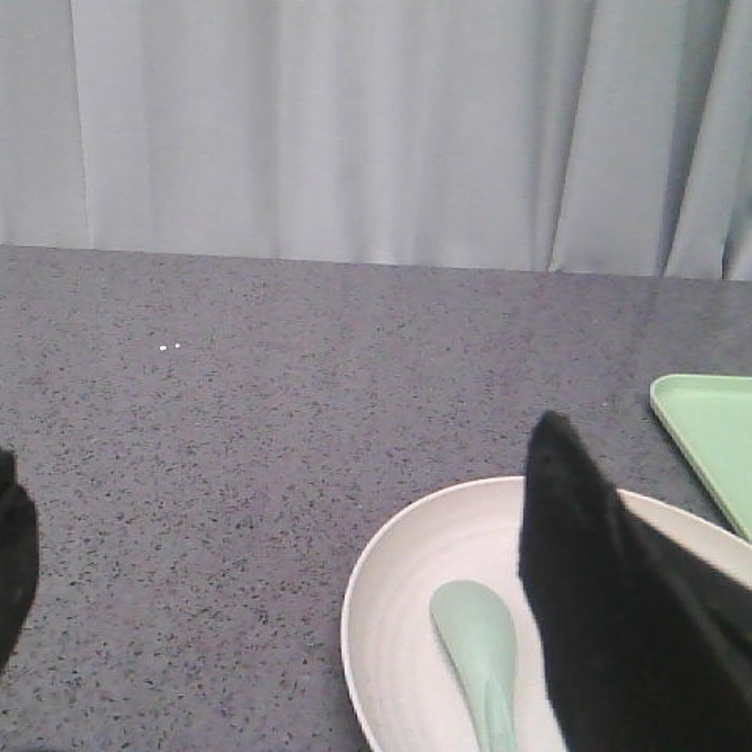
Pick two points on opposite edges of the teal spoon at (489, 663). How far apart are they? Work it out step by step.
Actual size ≈ 2.6 cm
Endpoints: (458, 675), (514, 654)
Size in the image = √((514 − 458)² + (675 − 654)²) = 60 px
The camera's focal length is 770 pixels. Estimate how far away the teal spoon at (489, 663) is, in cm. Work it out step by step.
Distance = focal length × actual size ÷ size in the image = 770 × 2.6 ÷ 60 = 33.4 cm
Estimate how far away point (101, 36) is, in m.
0.653
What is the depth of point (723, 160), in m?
0.683
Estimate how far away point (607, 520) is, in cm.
8.7
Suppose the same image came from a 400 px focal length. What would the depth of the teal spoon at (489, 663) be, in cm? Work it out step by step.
Distance = focal length × actual size ÷ size in the image = 400 × 2.6 ÷ 60 = 17.3 cm
